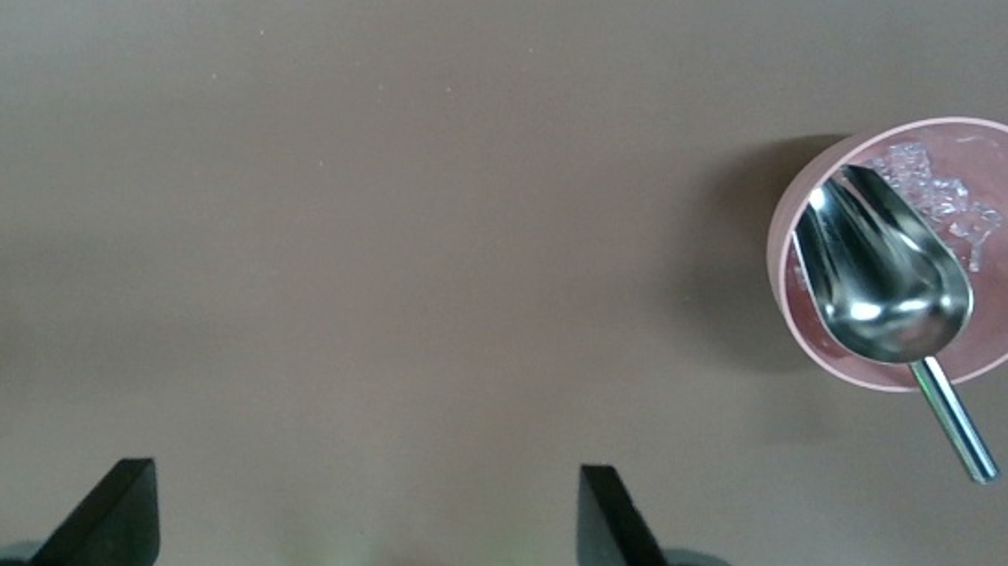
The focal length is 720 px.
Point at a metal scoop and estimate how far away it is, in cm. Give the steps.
Position in the image: (890, 289)
Endpoints: (875, 359), (967, 279)
Size in the image = √((967 − 875)² + (359 − 279)²) = 122 px
Physical size ≈ 8.4 cm
Depth = focal length × physical size / size in the image = 720 × 8.4 / 122 = 49.6 cm
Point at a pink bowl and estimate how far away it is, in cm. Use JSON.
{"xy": [968, 147], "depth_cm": 51.5}
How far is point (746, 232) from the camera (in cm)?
58.5
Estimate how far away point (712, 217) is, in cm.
58.3
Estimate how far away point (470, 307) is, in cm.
61.2
